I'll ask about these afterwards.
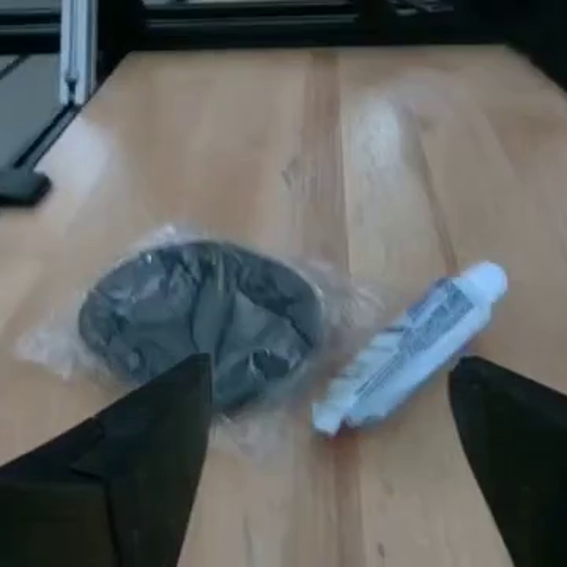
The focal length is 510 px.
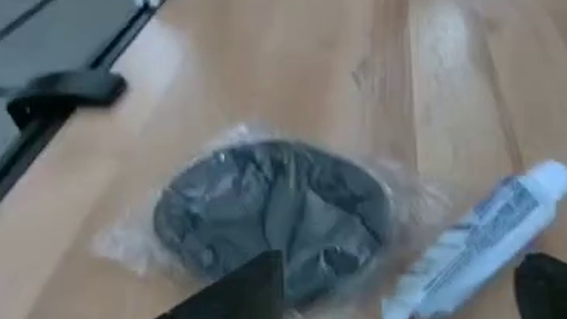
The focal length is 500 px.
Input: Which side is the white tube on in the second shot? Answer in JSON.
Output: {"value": "right"}
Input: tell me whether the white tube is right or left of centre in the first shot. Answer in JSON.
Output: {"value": "right"}
